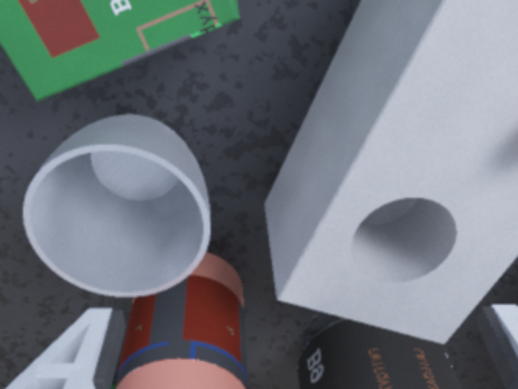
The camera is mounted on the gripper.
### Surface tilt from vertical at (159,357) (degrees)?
1

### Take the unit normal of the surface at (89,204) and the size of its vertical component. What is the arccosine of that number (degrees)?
71

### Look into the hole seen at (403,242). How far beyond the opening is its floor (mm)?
29

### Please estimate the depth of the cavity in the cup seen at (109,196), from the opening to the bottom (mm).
40

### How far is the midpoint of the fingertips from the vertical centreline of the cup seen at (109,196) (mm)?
46

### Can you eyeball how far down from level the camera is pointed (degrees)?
59

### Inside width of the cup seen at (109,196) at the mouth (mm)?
48

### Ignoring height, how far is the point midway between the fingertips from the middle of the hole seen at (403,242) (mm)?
32

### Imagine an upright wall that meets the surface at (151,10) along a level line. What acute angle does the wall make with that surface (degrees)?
90

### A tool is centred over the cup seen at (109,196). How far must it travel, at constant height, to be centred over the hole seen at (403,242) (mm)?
78

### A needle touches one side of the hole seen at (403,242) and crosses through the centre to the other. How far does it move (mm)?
29

